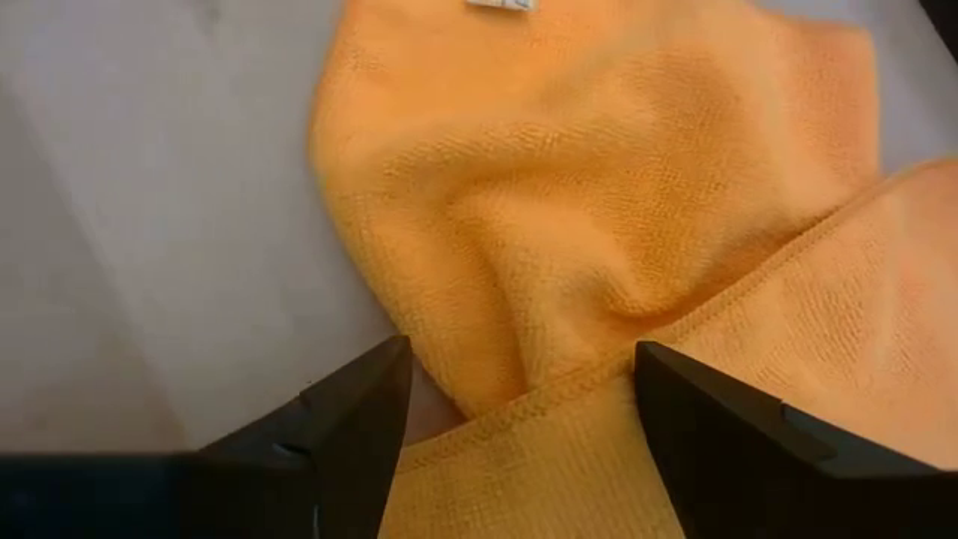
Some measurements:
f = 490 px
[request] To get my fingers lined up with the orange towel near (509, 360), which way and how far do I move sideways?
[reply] Left: 0.3 cm
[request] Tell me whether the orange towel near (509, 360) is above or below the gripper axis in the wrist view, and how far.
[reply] Down: 0.9 cm
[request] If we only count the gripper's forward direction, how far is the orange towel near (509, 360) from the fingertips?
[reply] About 1.2 cm
